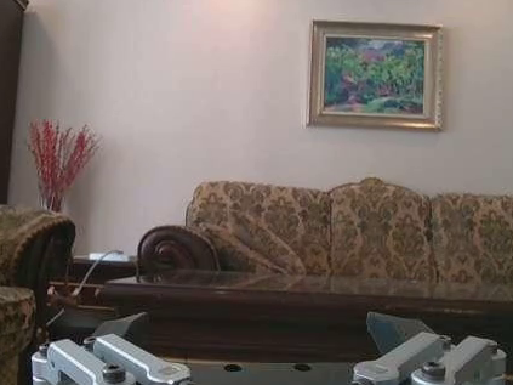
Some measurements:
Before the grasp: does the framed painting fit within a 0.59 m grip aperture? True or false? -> false
